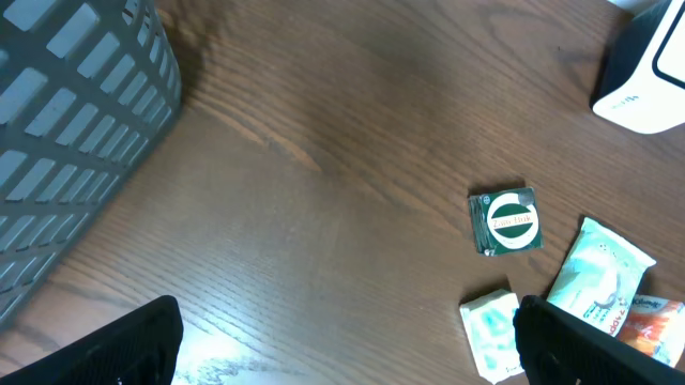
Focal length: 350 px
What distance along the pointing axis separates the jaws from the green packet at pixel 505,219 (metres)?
roughly 0.227 metres
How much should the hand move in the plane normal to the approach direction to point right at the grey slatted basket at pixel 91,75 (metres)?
0.134 metres left; 0.048 metres up
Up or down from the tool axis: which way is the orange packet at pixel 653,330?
down
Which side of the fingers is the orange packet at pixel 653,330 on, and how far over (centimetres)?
30.2 centimetres right
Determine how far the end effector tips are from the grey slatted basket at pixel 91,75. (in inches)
roughly 7.3 inches
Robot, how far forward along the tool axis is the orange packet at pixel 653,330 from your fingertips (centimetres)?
roughly 17.2 centimetres
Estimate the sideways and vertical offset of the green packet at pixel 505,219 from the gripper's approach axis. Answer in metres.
0.160 metres right; 0.103 metres down
